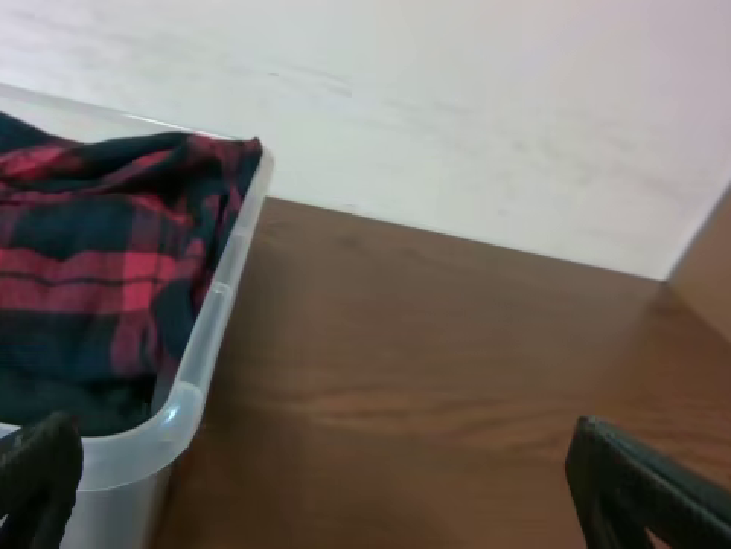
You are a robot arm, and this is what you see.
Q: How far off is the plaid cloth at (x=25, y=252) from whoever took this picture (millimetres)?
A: about 192 millimetres
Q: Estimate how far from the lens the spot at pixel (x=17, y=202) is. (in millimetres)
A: about 224 millimetres
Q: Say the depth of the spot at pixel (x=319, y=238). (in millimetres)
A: about 556 millimetres
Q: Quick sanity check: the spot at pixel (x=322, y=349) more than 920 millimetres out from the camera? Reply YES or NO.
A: NO
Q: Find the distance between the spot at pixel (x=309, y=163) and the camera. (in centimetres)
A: about 60.0 centimetres
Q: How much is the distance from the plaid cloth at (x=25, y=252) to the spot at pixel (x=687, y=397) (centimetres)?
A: about 54.1 centimetres
